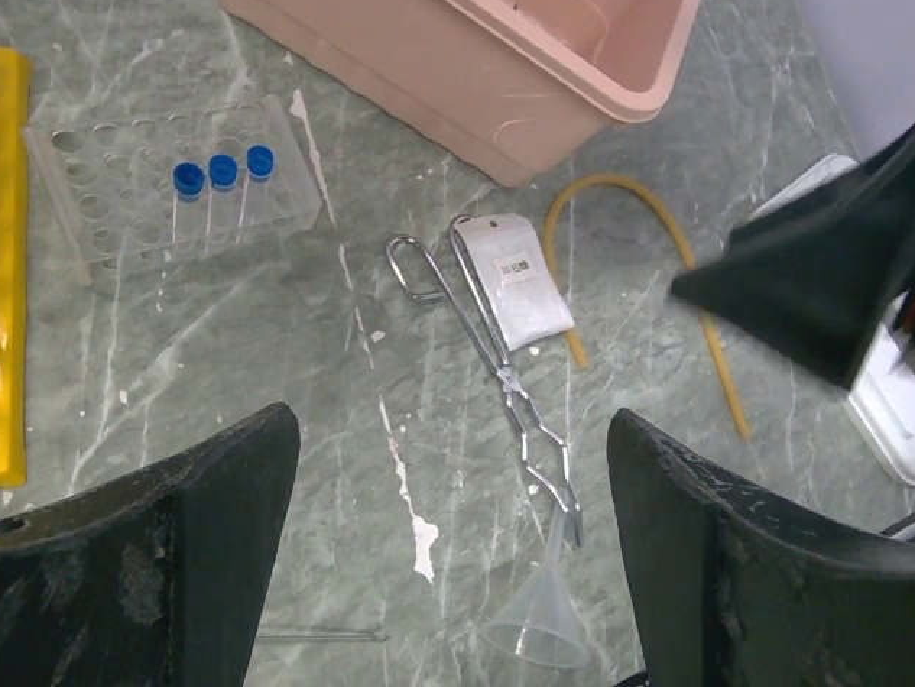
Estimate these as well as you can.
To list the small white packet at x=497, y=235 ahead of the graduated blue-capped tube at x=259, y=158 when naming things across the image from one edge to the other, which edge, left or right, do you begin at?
right

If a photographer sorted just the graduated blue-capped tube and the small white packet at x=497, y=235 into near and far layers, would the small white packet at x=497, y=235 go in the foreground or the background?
the background

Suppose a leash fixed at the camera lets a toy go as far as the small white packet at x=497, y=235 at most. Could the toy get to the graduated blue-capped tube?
yes

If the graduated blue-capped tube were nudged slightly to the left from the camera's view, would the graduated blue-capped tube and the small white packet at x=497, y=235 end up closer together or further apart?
further apart

